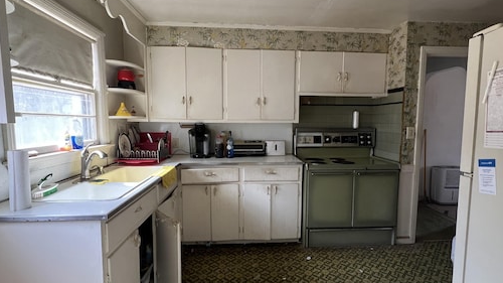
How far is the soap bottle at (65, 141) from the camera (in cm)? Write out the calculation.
Endpoints: (65, 130), (67, 151)
Physical size ≈ 15.2 cm
Size in the image = sqrt((67 - 65)^2 + (151 - 130)^2) = 21 px
Focal length ≈ 250 px
Distance = focal length * physical size / size in the image = 250 * 15.2 / 21 = 181.0 cm
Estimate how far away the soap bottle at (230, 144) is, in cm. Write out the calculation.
Endpoints: (229, 131), (230, 158)
Physical size ≈ 30.0 cm
Size in the image = sqrt((230 - 229)^2 + (158 - 131)^2) = 27 px
Distance = focal length * physical size / size in the image = 250 * 30.0 / 27 = 277.8 cm
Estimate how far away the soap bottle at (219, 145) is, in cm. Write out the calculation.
Endpoints: (219, 133), (219, 158)
Physical size ≈ 28.5 cm
Size in the image = 158 - 133 = 25 px
Distance = focal length * physical size / size in the image = 250 * 28.5 / 25 = 285.0 cm
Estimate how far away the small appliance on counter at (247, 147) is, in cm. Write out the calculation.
Endpoints: (233, 148), (265, 148)
Physical size ≈ 37.7 cm
Size in the image = 265 - 233 = 32 px
Distance = focal length * physical size / size in the image = 250 * 37.7 / 32 = 294.5 cm
